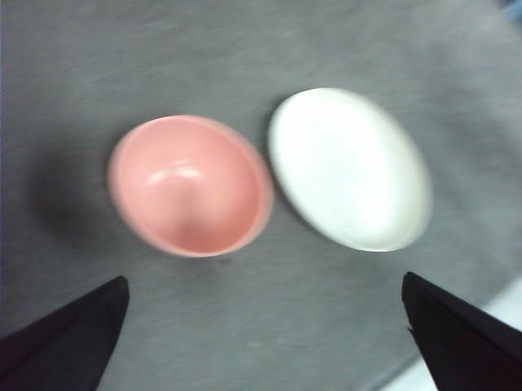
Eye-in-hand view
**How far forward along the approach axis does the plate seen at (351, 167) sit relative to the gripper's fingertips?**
313 mm

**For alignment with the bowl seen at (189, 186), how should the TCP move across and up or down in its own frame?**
71 mm left; 38 mm down

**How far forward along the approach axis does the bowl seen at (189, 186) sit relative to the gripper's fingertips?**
212 mm

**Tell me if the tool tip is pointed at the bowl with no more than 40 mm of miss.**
nope

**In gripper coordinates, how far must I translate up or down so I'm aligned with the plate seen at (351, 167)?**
49 mm down

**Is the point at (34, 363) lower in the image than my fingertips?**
yep

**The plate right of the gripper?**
yep

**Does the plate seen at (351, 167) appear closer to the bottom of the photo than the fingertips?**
nope

